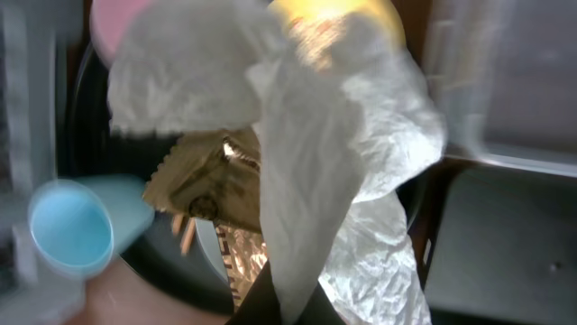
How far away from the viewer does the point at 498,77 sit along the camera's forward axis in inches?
10.15

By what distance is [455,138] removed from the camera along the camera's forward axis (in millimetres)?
267

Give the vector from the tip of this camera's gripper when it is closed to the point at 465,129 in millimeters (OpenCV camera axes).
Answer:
(114, -55, 89)

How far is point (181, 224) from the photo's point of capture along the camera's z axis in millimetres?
323

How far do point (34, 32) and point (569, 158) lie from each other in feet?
1.605

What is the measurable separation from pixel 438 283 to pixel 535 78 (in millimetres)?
212

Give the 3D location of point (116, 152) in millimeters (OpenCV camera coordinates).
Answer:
(-186, -11, 319)

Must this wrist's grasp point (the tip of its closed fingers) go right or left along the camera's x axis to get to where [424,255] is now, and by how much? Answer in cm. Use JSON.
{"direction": "right", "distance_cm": 14.1}

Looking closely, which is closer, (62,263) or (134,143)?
(62,263)

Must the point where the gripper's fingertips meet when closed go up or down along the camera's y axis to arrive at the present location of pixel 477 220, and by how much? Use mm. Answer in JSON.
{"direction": "down", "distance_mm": 23}

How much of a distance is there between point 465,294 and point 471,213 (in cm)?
8.7

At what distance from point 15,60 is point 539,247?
0.508 meters

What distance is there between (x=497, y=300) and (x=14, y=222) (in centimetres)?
47.2

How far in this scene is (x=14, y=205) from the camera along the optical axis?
26.5 cm

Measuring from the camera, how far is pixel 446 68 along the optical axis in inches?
10.14

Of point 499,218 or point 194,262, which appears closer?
point 499,218

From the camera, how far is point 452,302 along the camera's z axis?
0.300 m

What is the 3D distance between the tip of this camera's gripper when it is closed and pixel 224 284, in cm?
26.2

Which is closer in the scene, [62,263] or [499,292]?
[62,263]

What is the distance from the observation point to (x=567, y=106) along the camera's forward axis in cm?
25.3

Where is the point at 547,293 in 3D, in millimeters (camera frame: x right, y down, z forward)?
(258, 130, 286)

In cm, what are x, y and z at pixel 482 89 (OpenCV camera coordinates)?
(12.1, -4.4, 17.8)

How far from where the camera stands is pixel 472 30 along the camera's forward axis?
0.839ft

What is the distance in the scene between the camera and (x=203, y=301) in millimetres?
326

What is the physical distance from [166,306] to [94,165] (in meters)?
0.184

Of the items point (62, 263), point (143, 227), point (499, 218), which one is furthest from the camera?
point (143, 227)

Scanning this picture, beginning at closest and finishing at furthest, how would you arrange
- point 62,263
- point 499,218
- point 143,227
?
1. point 62,263
2. point 499,218
3. point 143,227
